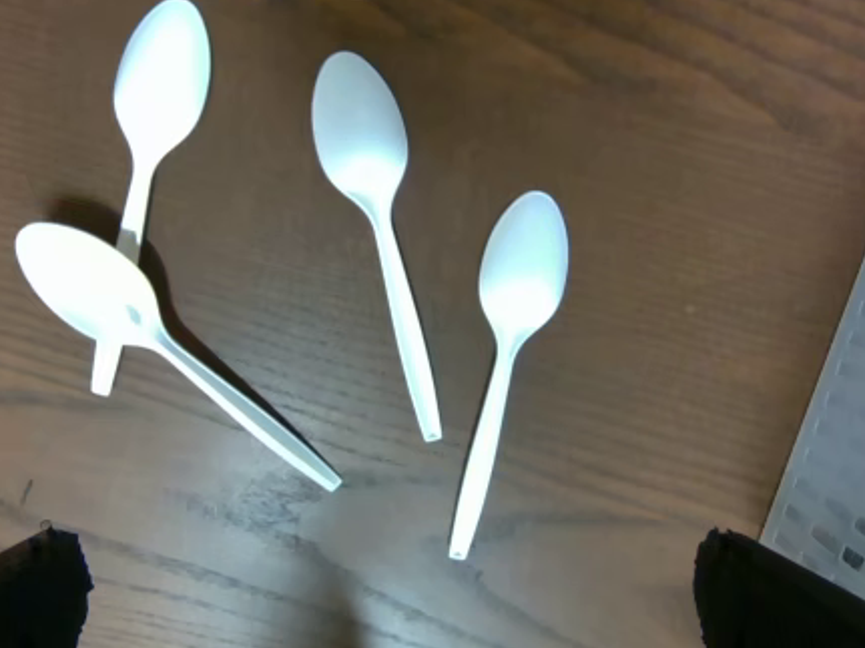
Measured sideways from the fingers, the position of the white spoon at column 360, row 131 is 0.9 cm to the left.
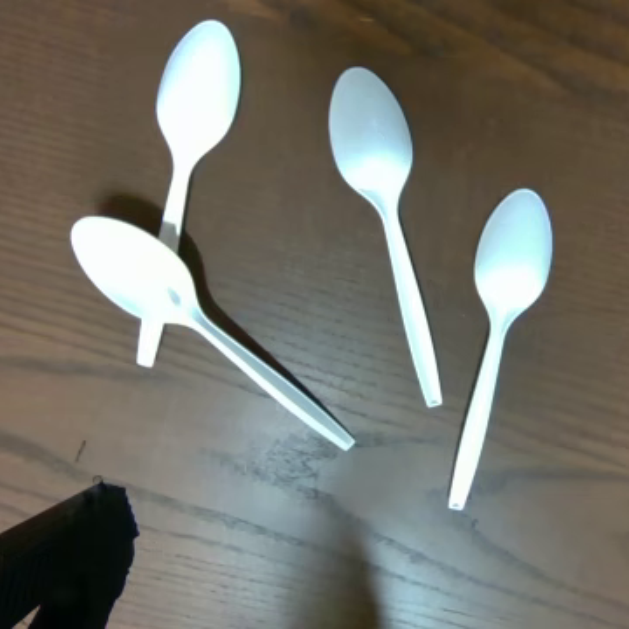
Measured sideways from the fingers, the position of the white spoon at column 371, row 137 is 0.9 cm to the left.
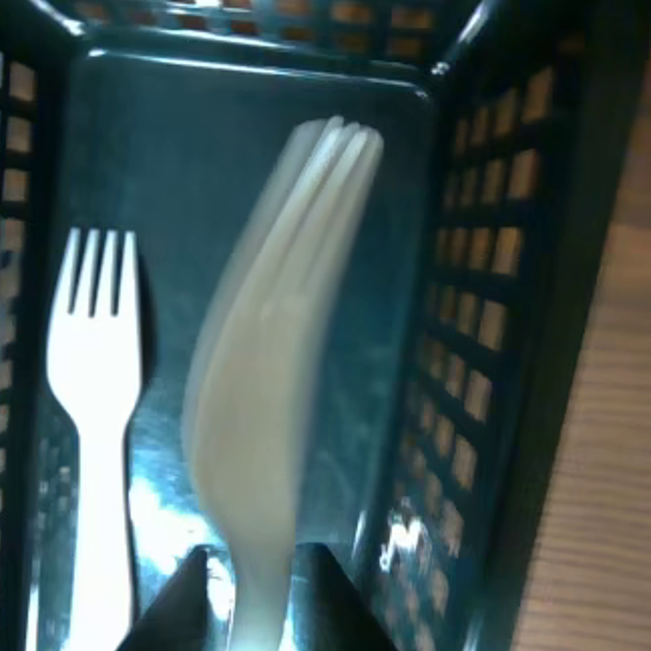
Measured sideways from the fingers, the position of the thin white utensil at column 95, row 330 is 4.6 cm to the left.
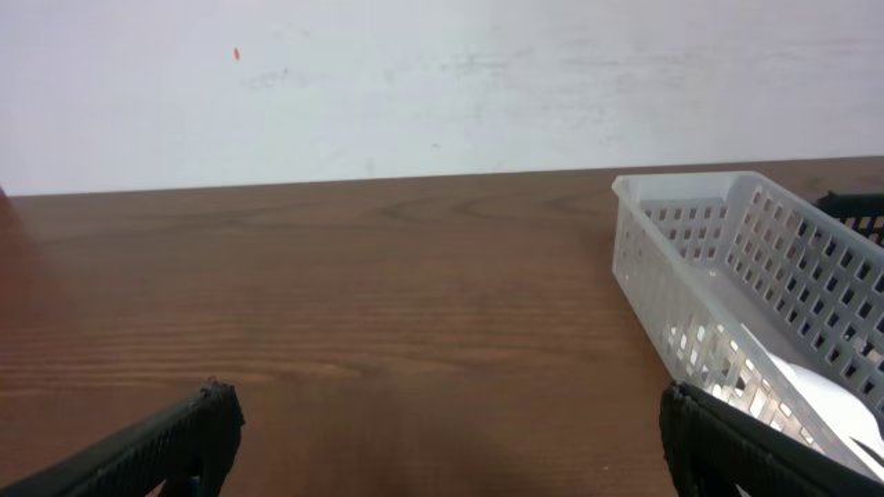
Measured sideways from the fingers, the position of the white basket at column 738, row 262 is 25.8 cm to the right.
